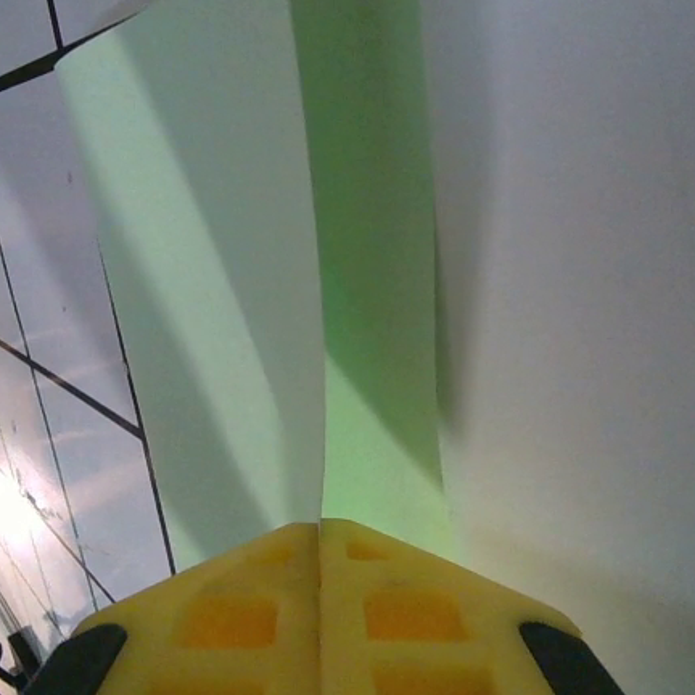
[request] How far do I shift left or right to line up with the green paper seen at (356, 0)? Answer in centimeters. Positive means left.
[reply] -0.4
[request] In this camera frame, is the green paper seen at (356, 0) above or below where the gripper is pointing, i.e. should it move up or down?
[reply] up
